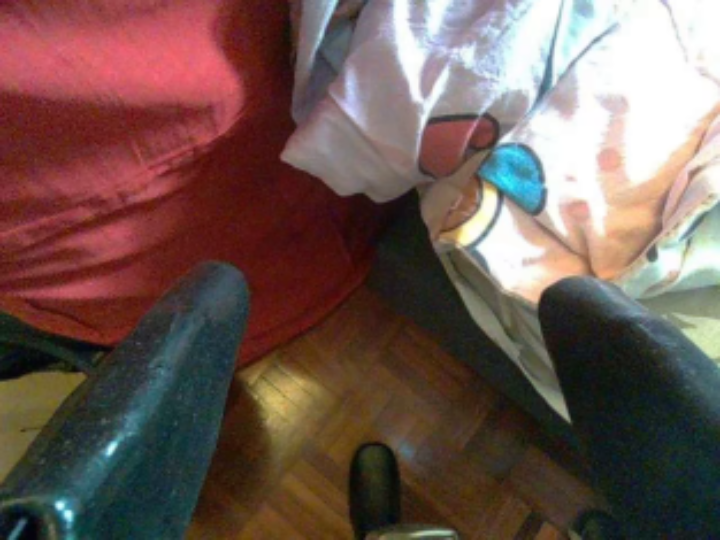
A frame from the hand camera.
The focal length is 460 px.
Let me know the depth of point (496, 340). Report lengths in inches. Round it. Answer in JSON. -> {"value_in": 18}
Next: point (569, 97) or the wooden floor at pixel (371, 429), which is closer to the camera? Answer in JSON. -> {"value": "point (569, 97)"}
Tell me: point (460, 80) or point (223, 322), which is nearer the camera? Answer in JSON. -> {"value": "point (223, 322)"}
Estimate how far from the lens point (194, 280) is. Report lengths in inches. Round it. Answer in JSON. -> {"value_in": 3}
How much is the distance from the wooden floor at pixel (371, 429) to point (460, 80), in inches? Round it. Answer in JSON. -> {"value_in": 20}
